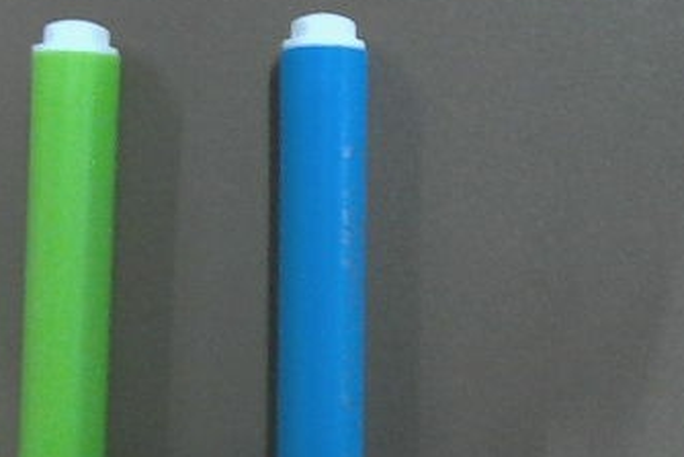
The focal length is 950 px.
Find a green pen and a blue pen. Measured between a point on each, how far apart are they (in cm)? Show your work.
Green pen: pixel (74, 62), depth: about 16.4 cm
Blue pen: pixel (324, 60), depth: about 15.8 cm
Gap in the image plane: about 4.4 cm
Depth gap = 16.4 - 15.8 = 0.6 cm
Straight-line distance = sqrt(gap in the image plane^2 + depth gap^2) = sqrt(4.4^2 + 0.6^2) = 4.4 cm
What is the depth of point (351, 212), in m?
0.159
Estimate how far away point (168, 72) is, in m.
0.172
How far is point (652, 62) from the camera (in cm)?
16.8
